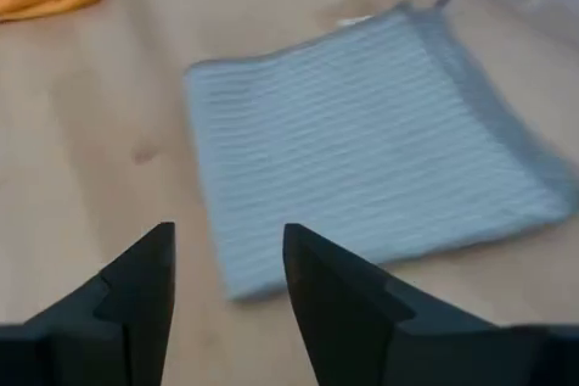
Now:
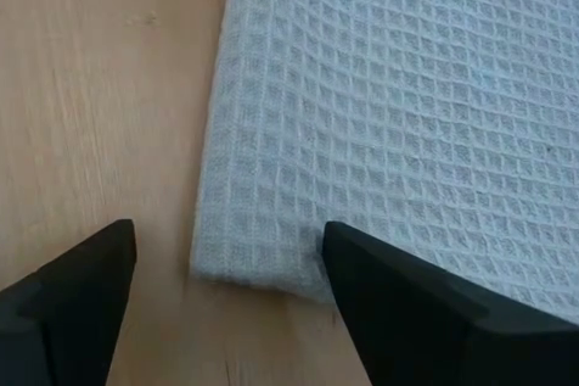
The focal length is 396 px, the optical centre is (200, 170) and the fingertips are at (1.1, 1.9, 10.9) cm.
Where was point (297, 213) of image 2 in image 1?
[267, 232]
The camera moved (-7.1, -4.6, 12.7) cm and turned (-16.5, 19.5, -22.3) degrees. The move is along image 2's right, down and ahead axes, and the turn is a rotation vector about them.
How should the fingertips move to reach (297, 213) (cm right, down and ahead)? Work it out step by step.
Same point in image 1: (267, 232)
Lens distortion: small
Without the rotation = (267, 232) rotated by (16.5, -19.5, 22.3) degrees = (127, 113)
Shift in x = 127 - 297 = -170 px
Pixels from centre = 127 - 200 = -73 px
Depth = (focal length · move right - pixels from centre · move ahead) / shift = (396 · (-7.1) - (-73) · 12.7) / (-170) = (-2811.6 - (-927.1)) / (-170) = -1884.5 / (-170) = 11.1 cm
Right of the camera = (x - centre x) · depth / focal length = (297 - 200) · 11.1 / 396 = 2.7 cm
Down from the camera = (y - centre y) · depth / focal length = (213 - 170) · 11.1 / 396 = 1.2 cm
Offset = (right, down, depth) - fingertips = (2.7, 1.2, 11.1) - (1.1, 1.9, 10.9) = (1.6, -0.7, 0.2) cm
Is that point where the fingertips would close? yes
